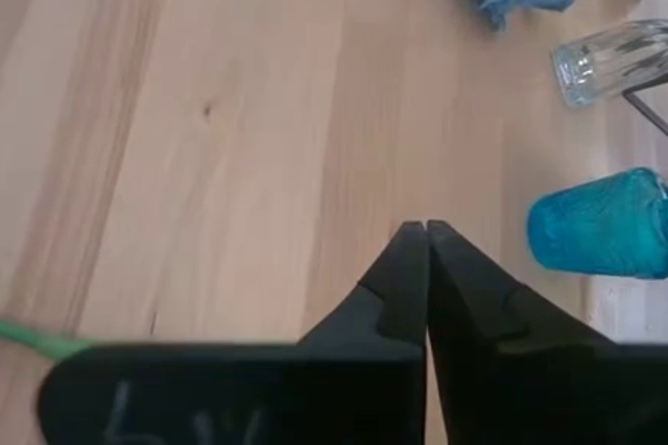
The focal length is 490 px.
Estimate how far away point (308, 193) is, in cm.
24.7
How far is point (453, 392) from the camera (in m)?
0.080
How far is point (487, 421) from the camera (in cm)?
6.4
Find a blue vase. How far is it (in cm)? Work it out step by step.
Location: (611, 227)
Edges: (615, 175), (615, 275)
Span in the image = 275 - 175 = 100 px
Actual span ~ 6.3 cm
Distance from the camera = focal length * actual span / span in the image = 490 * 6.3 / 100 = 30.9 cm
